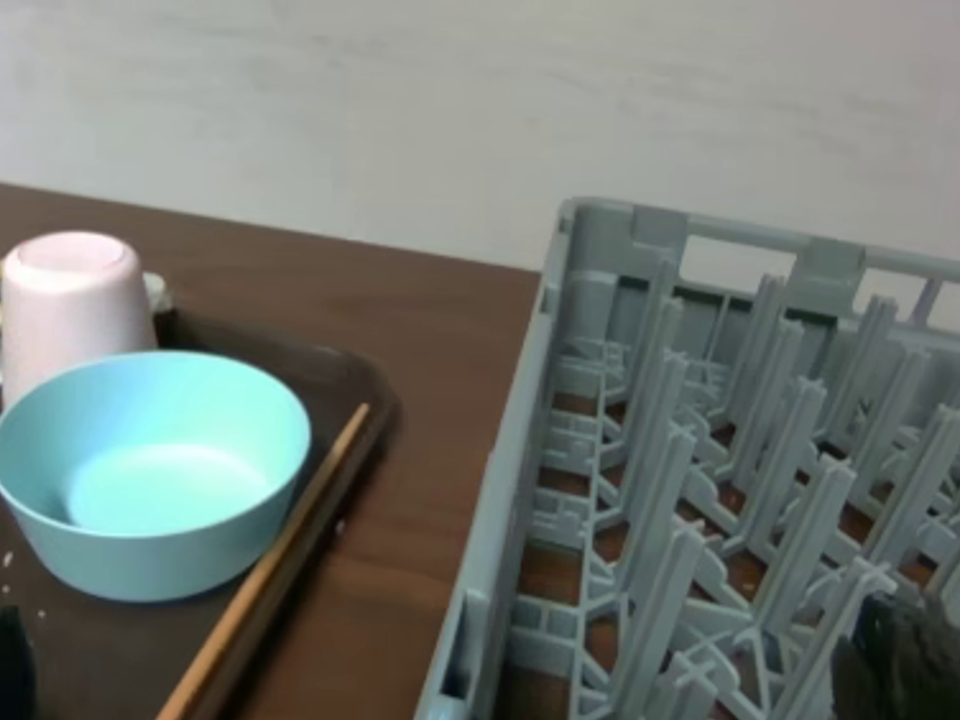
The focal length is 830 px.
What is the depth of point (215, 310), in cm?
51.2
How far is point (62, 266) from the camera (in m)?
0.350
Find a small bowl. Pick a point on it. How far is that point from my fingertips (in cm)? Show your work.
Where the fingertips would meet: at (419, 673), depth ≈ 9.5 cm
Small bowl: at (149, 450), depth ≈ 37.2 cm
Ahead = object depth − fingertip depth = 37.2 − 9.5 = 27.7 cm
Right of the fingertips ≈ -12.2 cm
Down from the fingertips ≈ 0.2 cm
Distance = √(ahead² + right² + down²) = √(27.7² + (-12.2)² + 0.2²) = 30.3 cm
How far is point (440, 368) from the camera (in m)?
0.479
